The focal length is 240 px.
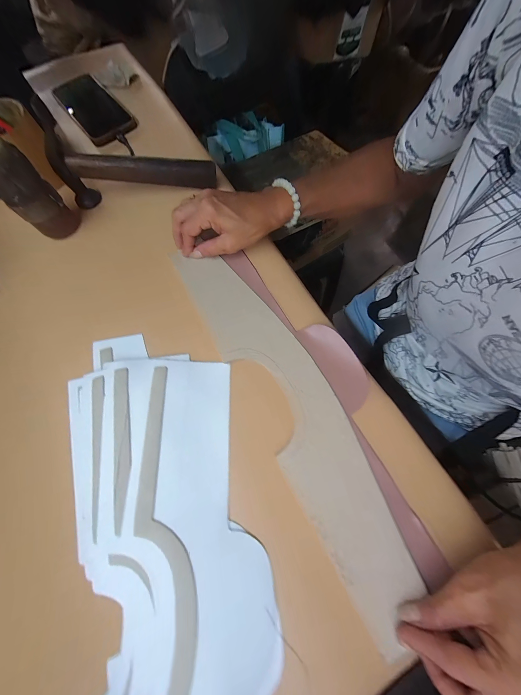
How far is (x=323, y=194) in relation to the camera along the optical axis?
278mm

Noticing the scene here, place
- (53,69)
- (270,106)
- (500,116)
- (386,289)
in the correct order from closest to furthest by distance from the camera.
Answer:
(500,116) → (386,289) → (53,69) → (270,106)

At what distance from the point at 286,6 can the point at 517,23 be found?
4.248 ft

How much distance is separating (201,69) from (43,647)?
124.8 centimetres

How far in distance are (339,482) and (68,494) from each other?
777 millimetres

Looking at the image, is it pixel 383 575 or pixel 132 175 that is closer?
pixel 383 575

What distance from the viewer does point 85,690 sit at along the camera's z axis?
1.382ft

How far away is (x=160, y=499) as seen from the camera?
0.702 feet

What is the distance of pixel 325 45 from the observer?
3.534ft

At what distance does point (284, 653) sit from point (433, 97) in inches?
17.74

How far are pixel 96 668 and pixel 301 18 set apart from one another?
1992 millimetres

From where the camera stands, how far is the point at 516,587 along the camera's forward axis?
0.153m

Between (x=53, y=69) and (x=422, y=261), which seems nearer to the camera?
(x=422, y=261)

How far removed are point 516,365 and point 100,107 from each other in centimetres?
74.2

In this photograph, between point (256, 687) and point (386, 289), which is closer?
point (256, 687)

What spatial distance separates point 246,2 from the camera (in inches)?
29.56

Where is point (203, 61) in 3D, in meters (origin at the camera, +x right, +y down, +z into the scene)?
(-0.126, -0.632, 0.528)

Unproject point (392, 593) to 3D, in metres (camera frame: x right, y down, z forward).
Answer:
(0.109, 0.204, 0.197)

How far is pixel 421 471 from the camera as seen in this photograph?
225 millimetres

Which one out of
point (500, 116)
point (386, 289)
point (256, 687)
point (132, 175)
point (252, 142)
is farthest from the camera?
point (252, 142)

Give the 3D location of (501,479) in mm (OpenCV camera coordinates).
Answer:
(587, 320, 580)

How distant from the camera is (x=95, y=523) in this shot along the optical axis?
0.208 meters

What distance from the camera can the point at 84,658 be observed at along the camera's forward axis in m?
0.452
